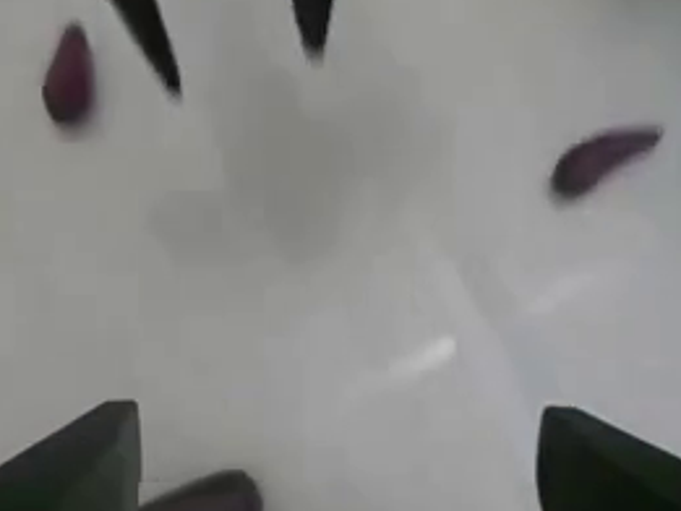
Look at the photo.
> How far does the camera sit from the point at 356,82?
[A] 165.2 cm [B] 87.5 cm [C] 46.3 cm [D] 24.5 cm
C
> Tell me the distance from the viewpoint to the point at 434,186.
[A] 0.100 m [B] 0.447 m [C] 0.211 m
B
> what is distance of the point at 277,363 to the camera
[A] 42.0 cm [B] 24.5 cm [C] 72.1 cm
A
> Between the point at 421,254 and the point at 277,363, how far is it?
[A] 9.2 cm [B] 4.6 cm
A
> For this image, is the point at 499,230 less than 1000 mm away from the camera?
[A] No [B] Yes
B
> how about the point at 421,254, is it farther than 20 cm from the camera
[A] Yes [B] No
A
